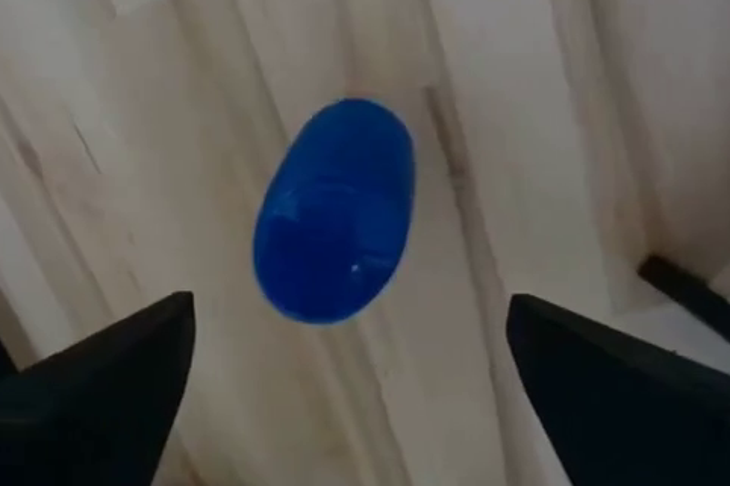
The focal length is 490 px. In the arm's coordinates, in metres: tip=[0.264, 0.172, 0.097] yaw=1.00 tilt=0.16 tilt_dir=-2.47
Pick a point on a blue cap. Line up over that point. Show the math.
Blue cap: pixel (336, 209)
Where the gripper would land: (369, 282)
Gap right in the image ≈ -0.008 m
Gap up in the image ≈ 0.020 m
Image right, in the arm's axes = (cos(yaw), sin(yaw)) = (cos(1.00), sin(1.00)) = (0.540, 0.841)
Image up, in the arm's axes = (-sin(yaw), cos(yaw)) = (-0.841, 0.540)
Move = gap right × image right + gap up × image up = -0.008 × (0.540, 0.841) + 0.020 × (-0.841, 0.540) = (-0.021, 0.004) m
New position = tip + move = (0.264, 0.172) + (-0.021, 0.004) = (0.243, 0.176) m
Length of the move = √((-0.021)² + 0.004²) = 0.021 m
Lined up before the move (within 0.02 m)? 0.021 ≥ 0.02, so no
